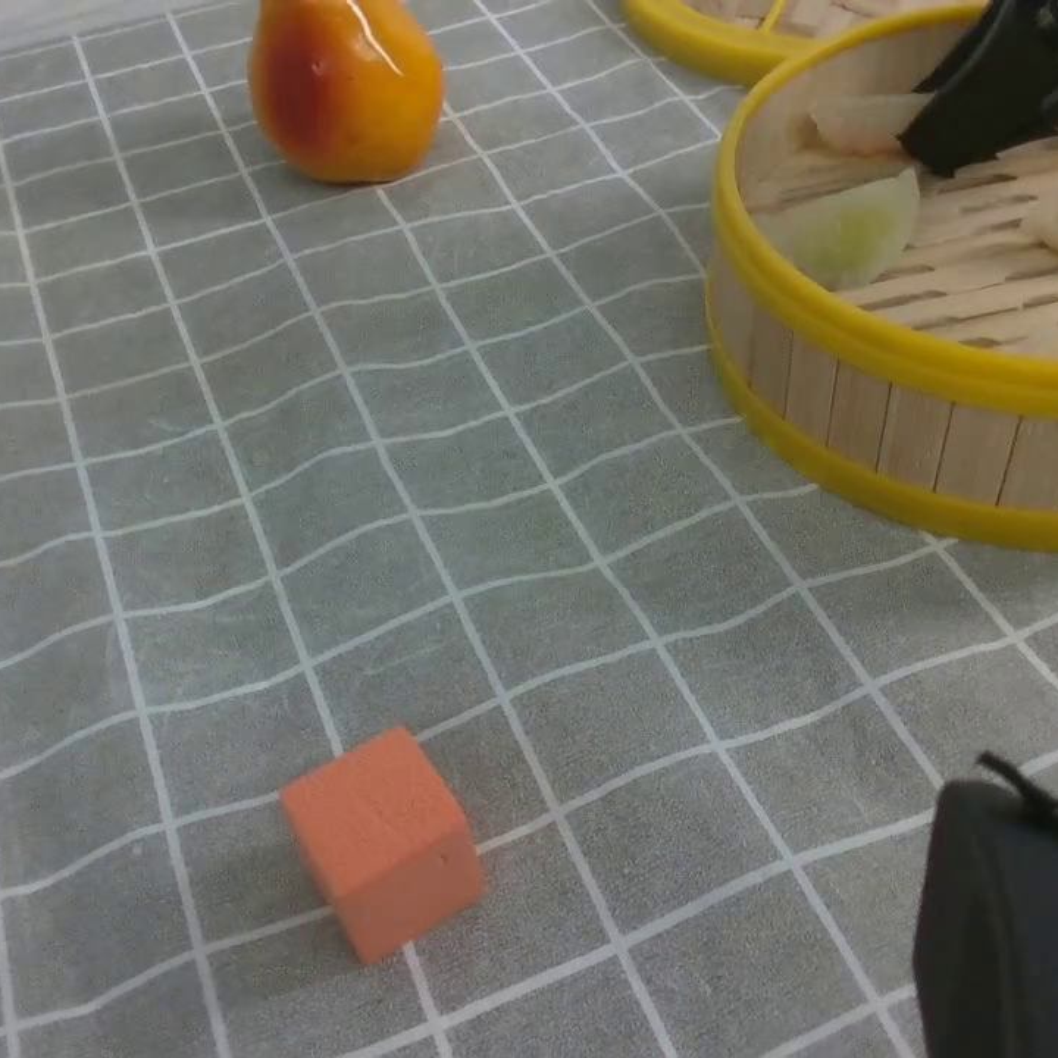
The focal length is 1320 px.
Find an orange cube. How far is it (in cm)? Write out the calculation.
Position in the image: (376, 820)
Edge pixels: (340, 757), (432, 927)
Size in the image = sqrt((432 - 340)^2 + (927 - 757)^2) = 193 px
Real size ≈ 4.8 cm
Depth = focal length * real size / size in the image = 1320 * 4.8 / 193 = 32.8 cm
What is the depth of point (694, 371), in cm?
47.4
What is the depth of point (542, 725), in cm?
37.3
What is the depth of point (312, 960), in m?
0.329
